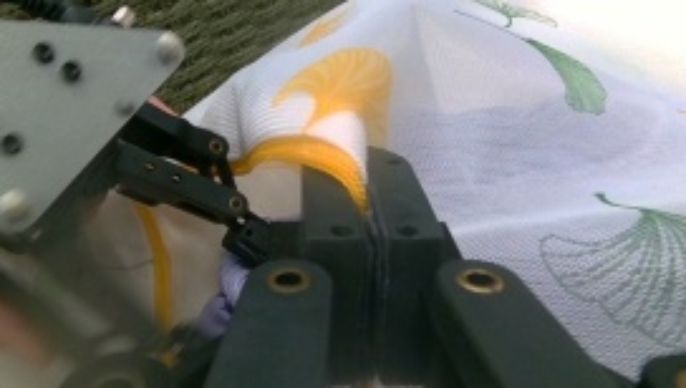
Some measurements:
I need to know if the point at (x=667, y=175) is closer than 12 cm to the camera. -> no
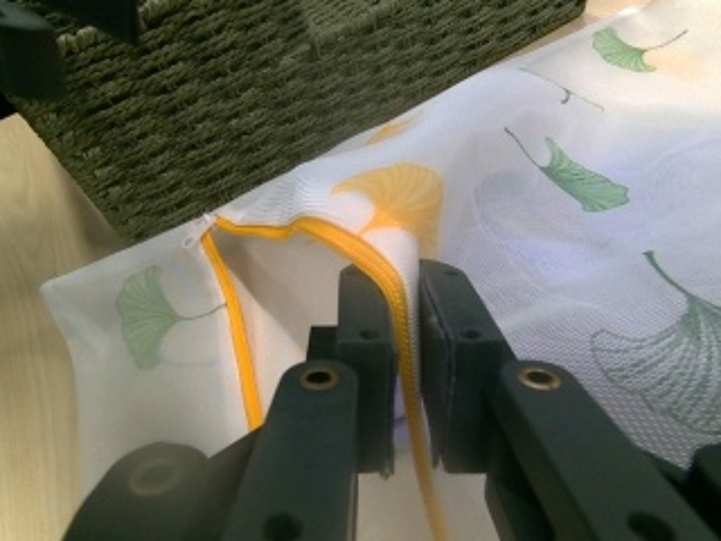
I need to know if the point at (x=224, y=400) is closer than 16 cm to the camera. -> no
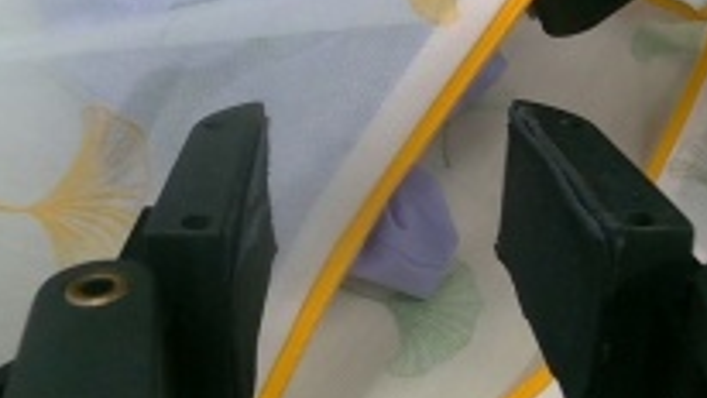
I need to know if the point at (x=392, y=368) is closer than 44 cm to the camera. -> yes
